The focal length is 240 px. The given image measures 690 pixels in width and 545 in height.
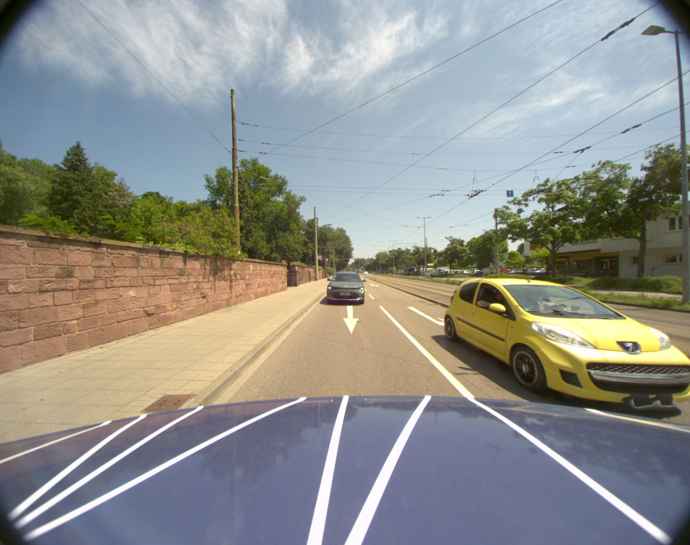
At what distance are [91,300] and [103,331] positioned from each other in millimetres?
626

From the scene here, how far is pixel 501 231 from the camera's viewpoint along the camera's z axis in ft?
97.9

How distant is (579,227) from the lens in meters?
22.1

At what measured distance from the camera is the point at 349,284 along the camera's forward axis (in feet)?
38.4

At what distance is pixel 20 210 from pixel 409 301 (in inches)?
1377

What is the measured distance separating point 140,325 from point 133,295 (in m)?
0.70

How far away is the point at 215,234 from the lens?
8218 millimetres

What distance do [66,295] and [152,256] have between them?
1853 millimetres

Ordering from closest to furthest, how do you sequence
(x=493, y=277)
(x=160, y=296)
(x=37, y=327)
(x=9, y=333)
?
(x=9, y=333)
(x=37, y=327)
(x=160, y=296)
(x=493, y=277)

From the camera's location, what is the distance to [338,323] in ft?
25.5

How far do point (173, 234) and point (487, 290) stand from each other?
33.1 ft

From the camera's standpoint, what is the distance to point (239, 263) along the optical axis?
31.0 feet

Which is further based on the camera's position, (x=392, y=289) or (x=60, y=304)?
(x=392, y=289)

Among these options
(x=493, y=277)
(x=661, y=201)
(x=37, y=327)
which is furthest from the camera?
(x=493, y=277)

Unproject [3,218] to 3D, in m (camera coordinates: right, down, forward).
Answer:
(-29.63, -4.93, 20.95)

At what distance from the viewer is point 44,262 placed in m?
3.70

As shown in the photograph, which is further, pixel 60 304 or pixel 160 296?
pixel 160 296

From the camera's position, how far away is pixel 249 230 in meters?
24.2

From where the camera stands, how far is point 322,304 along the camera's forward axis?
12.2 metres

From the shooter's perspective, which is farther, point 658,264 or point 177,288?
point 658,264

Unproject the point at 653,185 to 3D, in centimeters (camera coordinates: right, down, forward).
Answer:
(2244, -654, 1767)

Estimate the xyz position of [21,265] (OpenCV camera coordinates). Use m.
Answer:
(-4.61, -0.14, 3.44)

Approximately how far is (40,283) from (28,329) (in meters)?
0.67
